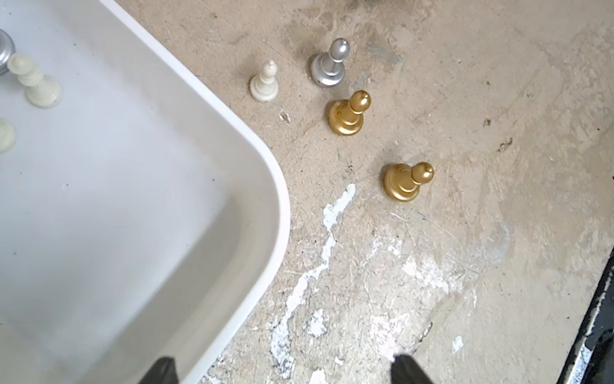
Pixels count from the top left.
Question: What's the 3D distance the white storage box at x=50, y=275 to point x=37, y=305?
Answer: 1.5 centimetres

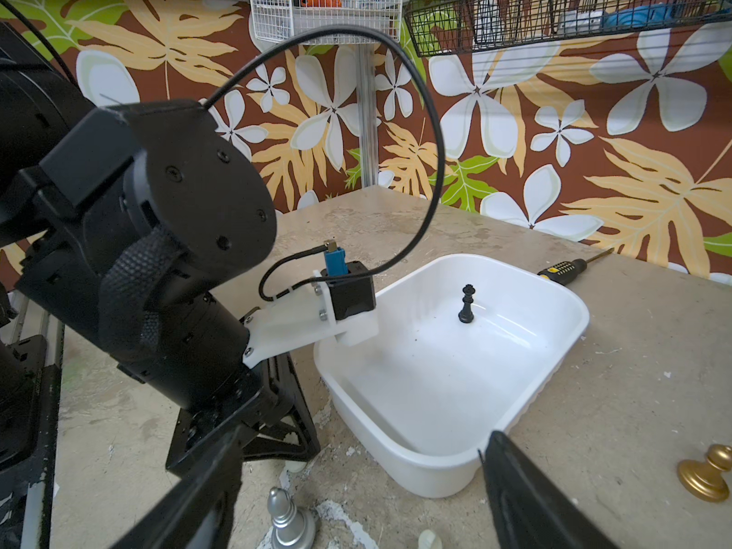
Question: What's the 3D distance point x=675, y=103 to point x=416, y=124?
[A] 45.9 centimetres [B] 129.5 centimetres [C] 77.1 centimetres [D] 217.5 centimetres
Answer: [A]

